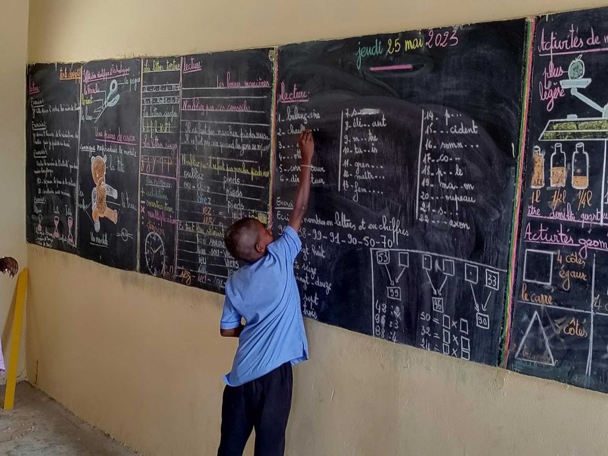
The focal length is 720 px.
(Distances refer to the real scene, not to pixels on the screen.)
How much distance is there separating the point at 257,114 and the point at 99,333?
2.19 metres

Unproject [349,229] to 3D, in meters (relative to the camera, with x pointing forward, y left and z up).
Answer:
(2.90, -0.18, -0.01)

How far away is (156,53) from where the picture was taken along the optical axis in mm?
4063

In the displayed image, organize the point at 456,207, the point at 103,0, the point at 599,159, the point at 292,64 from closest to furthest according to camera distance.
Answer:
the point at 599,159 < the point at 456,207 < the point at 292,64 < the point at 103,0

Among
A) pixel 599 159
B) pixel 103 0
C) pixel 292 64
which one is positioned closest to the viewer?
pixel 599 159

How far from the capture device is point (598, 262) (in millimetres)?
2136

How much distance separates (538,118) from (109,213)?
298 cm

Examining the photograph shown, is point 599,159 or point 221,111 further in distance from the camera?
point 221,111

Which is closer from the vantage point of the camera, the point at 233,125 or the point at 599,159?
the point at 599,159

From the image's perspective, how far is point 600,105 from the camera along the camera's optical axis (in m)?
2.11

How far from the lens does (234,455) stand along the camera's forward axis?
2.97 meters

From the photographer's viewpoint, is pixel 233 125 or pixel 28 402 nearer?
pixel 233 125

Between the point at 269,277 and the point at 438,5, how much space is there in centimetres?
117

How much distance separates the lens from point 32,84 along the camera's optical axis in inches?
215

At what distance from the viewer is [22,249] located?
563 centimetres

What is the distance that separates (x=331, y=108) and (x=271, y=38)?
57cm

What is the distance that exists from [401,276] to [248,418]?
0.88 meters

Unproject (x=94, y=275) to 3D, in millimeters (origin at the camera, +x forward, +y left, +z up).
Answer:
(4759, 1398, -317)

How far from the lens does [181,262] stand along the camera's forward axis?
12.7 ft

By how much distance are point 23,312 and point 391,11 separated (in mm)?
4162

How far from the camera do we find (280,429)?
292 cm

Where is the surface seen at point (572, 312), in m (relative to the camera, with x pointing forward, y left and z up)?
(2.21, -0.80, -0.25)

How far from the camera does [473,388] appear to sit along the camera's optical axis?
2507 mm
